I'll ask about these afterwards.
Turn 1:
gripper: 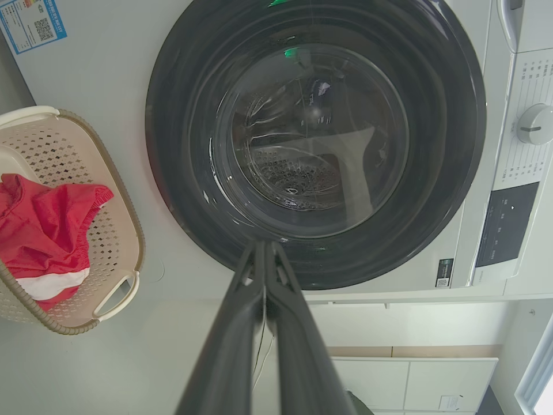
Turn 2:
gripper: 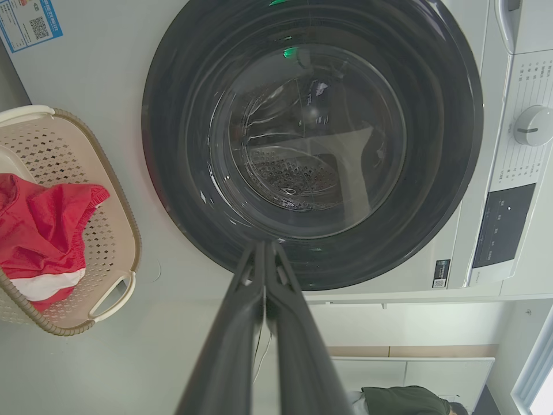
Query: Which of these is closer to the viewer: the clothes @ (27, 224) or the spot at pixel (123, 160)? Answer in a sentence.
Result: The closer one is the clothes @ (27, 224).
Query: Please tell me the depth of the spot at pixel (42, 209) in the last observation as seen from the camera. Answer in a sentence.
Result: The camera is 0.353 m from the spot at pixel (42, 209) in the last observation.
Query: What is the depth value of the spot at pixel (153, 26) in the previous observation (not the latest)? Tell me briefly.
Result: 0.361 m.
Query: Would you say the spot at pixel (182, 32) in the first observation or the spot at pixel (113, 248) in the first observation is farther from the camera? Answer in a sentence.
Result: That's the spot at pixel (113, 248) in the first observation.
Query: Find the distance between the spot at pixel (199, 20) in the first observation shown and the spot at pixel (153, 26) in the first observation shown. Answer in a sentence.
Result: They're about 0.078 m apart.
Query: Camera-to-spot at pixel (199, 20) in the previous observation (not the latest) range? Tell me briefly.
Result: Close to 0.330 m.
